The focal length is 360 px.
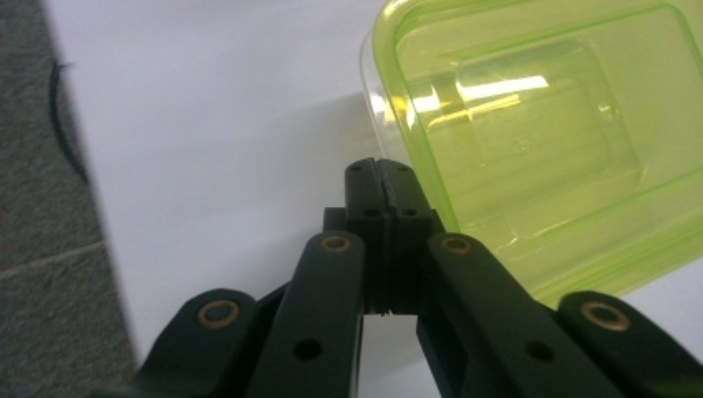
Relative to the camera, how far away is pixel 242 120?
14.0 centimetres

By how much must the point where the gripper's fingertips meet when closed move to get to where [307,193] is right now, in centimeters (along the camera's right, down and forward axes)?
(-2.2, 0.2, 3.4)

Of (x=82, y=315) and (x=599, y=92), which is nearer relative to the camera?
(x=599, y=92)

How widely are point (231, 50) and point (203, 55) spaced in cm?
1.1

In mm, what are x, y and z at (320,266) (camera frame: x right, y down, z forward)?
(-6, 13, 70)

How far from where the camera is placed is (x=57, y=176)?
0.64m

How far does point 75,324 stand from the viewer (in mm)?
622

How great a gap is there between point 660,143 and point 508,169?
0.290 ft

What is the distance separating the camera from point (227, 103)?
14.0cm

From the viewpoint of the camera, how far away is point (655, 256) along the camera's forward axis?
6.81 inches

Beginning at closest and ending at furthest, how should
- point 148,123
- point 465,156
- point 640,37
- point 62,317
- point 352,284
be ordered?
point 352,284, point 148,123, point 465,156, point 640,37, point 62,317

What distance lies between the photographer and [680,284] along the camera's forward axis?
0.17 meters

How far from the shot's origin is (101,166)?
0.13 meters

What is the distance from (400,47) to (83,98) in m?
0.13

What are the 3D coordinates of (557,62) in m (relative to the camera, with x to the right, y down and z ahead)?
(0.103, -0.068, 0.178)

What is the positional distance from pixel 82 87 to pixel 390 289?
132 mm

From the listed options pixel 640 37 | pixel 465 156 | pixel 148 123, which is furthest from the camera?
pixel 640 37

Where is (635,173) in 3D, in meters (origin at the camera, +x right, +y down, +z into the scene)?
(0.143, -0.013, 0.180)

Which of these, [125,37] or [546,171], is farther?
[546,171]

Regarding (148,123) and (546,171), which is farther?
(546,171)

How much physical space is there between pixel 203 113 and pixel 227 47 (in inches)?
1.14

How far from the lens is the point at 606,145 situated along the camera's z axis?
0.18 meters

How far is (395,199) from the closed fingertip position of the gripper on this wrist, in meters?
0.02

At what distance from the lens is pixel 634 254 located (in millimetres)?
172

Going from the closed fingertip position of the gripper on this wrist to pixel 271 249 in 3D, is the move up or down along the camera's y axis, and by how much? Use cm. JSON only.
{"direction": "down", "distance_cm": 2.4}

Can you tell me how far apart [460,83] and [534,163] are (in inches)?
2.07

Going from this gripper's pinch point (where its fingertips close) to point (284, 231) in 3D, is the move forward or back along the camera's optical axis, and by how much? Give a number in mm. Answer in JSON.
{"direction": "forward", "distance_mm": 30}
